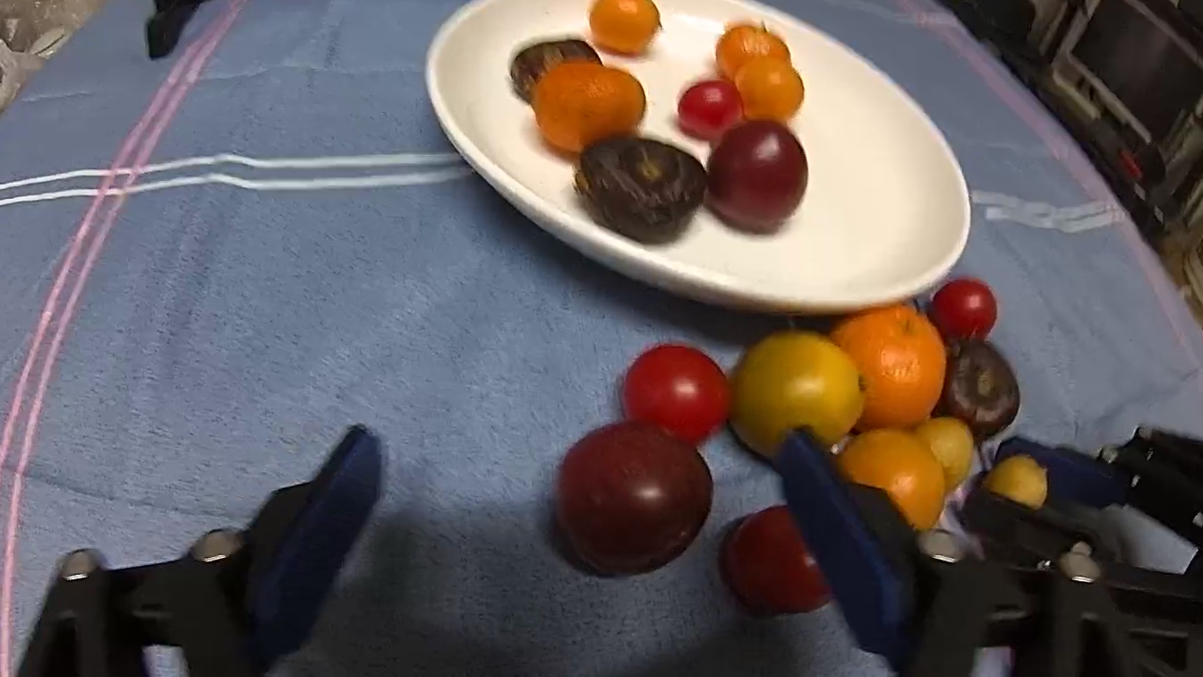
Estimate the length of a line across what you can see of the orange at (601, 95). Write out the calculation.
Physical span ≈ 4.3 cm
Opposite edges: (537, 121), (638, 81)
Span in the image = sqrt((638 - 537)^2 + (121 - 81)^2) = 109 px
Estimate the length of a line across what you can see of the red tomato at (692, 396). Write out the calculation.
Physical span ≈ 3.0 cm
Opposite edges: (628, 369), (728, 411)
Span in the image = sqrt((728 - 628)^2 + (411 - 369)^2) = 108 px
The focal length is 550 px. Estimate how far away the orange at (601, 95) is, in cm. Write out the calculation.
Distance from the camera = focal length * physical span / span in the image = 550 * 4.3 / 109 = 21.7 cm
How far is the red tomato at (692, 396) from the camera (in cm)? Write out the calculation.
Distance from the camera = focal length * physical span / span in the image = 550 * 3.0 / 108 = 15.3 cm
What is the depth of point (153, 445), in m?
0.126
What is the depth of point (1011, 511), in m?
0.127
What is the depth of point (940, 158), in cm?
23.4
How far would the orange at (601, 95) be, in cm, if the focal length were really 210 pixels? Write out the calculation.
Distance from the camera = focal length * physical span / span in the image = 210 * 4.3 / 109 = 8.3 cm
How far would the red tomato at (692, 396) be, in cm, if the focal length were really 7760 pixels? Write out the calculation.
Distance from the camera = focal length * physical span / span in the image = 7760 * 3.0 / 108 = 215.6 cm
